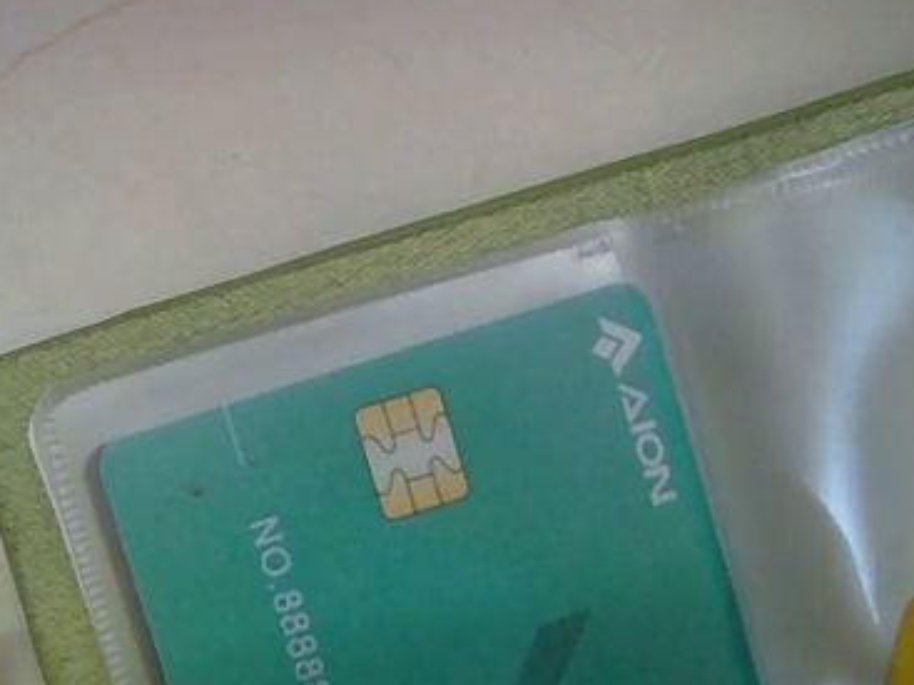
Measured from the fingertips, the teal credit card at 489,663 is 0.006 m away.
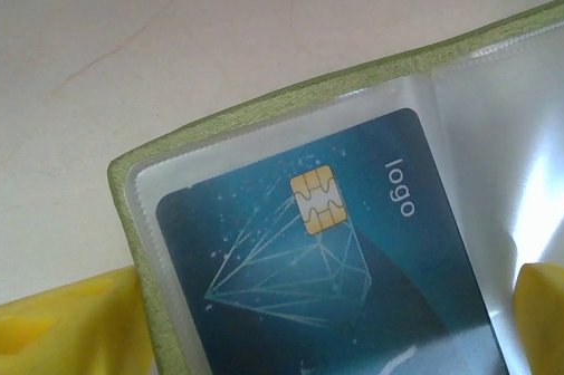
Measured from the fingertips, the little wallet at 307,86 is 0.046 m away.
